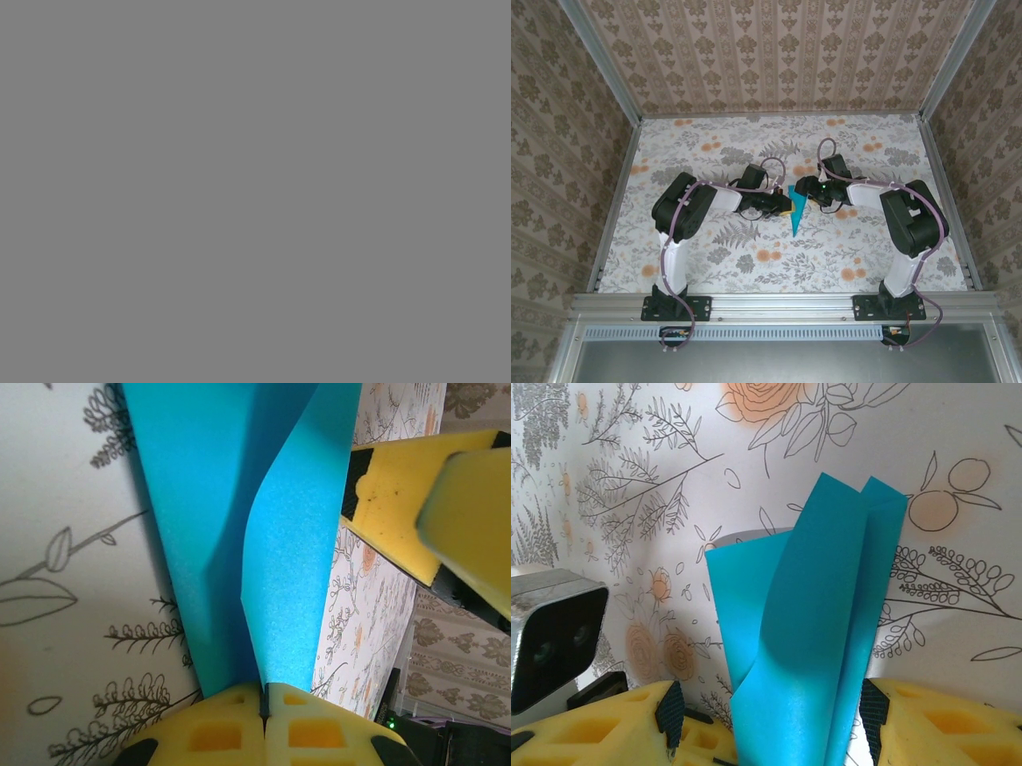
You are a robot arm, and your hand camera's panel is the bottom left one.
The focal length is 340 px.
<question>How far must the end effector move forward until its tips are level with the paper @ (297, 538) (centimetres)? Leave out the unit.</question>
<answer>1.3</answer>
